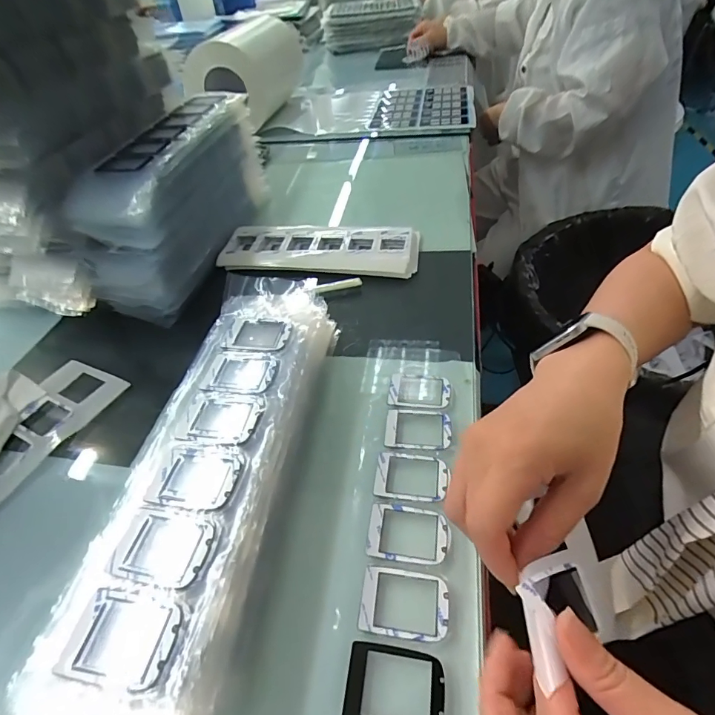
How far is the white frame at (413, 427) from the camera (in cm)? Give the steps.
Endpoints: (385, 429), (452, 433)
Real size ~ 5.3 cm
Size in pixels = sqrt((452 - 385)**2 + (433 - 429)**2) = 67 px
Focal length ~ 420 px
Distance from the camera = focal length * real size / size in pixels = 420 * 5.3 / 67 = 33.2 cm
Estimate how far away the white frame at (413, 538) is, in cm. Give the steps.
Endpoints: (368, 530), (450, 542)
Real size ~ 5.5 cm
Size in pixels = sqrt((450 - 368)**2 + (542 - 530)**2) = 83 px
Distance from the camera = focal length * real size / size in pixels = 420 * 5.5 / 83 = 27.8 cm
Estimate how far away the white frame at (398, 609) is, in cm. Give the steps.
Endpoints: (361, 598), (449, 611)
Real size ~ 5.3 cm
Size in pixels = sqrt((449 - 361)**2 + (611 - 598)**2) = 89 px
Distance from the camera = focal length * real size / size in pixels = 420 * 5.3 / 89 = 25.0 cm
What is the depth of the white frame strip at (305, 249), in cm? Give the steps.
Endpoints: (221, 252), (419, 254)
Real size ~ 24.6 cm
Size in pixels = sqrt((419 - 221)**2 + (254 - 252)**2) = 198 px
Distance from the camera = focal length * real size / size in pixels = 420 * 24.6 / 198 = 52.2 cm
